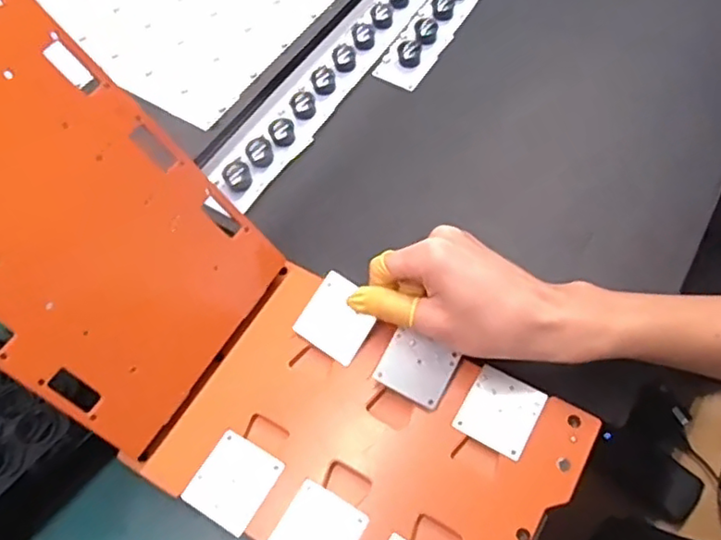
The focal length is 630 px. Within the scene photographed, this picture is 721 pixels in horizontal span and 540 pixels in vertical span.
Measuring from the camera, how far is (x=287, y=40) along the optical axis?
608mm

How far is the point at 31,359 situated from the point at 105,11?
16.36 inches

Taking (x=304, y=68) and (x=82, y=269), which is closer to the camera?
(x=82, y=269)

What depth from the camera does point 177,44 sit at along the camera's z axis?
2.007ft

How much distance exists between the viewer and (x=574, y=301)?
0.382 m

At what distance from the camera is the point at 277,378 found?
0.417 metres

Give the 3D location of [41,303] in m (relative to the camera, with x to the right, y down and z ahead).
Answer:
(-0.174, 0.018, 0.348)

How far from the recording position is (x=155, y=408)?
0.392m

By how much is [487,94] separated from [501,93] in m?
0.012

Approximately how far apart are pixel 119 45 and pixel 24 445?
39.2 centimetres

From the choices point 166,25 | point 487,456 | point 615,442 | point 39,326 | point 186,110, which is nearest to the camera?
point 39,326

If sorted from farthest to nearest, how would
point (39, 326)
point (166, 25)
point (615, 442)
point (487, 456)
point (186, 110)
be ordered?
1. point (615, 442)
2. point (166, 25)
3. point (186, 110)
4. point (487, 456)
5. point (39, 326)

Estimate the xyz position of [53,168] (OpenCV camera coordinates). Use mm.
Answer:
(-169, -56, 351)

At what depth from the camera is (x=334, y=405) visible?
405 millimetres

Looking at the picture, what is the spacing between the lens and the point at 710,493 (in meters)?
0.882

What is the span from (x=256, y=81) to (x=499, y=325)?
1.114 ft

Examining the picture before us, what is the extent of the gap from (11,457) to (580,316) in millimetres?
345

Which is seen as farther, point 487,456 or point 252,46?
point 252,46

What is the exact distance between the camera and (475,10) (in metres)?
0.606

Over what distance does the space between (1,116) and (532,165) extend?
0.403m

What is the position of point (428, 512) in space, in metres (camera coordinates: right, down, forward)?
(0.039, 0.142, 0.369)

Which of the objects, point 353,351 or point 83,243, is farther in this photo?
point 353,351

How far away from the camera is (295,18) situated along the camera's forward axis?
2.054ft
